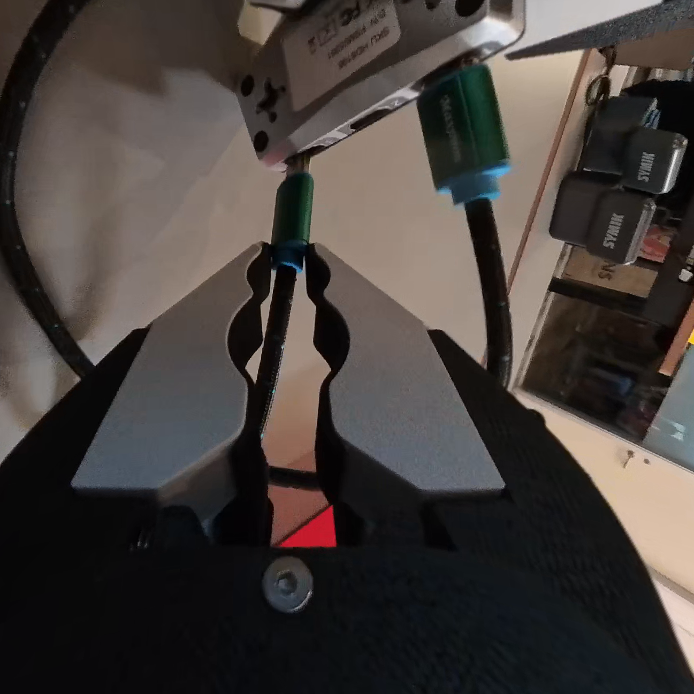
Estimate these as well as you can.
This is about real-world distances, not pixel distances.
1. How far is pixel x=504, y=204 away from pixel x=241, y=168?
302 millimetres
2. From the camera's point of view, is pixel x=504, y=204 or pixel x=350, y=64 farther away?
pixel x=504, y=204
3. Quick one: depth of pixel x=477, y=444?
77 millimetres
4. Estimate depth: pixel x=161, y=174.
142 millimetres
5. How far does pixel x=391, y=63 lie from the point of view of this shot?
100 millimetres
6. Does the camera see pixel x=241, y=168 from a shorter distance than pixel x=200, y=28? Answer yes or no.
no
